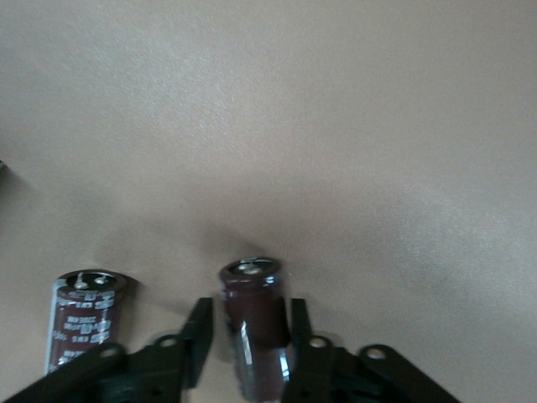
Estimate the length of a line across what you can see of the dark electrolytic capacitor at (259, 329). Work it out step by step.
True span ≈ 2.5 cm
Edge pixels: (231, 334), (287, 325)
Span in the image = √((287 − 231)² + (334 − 325)²) = 57 px
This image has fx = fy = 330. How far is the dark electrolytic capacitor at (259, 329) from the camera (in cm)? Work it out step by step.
Depth = focal length × true span / span in the image = 330 × 2.5 / 57 = 14.5 cm
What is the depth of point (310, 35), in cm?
15.0
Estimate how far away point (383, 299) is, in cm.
16.9
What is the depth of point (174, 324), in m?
0.170
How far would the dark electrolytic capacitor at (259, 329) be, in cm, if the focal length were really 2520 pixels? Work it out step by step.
Depth = focal length × true span / span in the image = 2520 × 2.5 / 57 = 110.5 cm
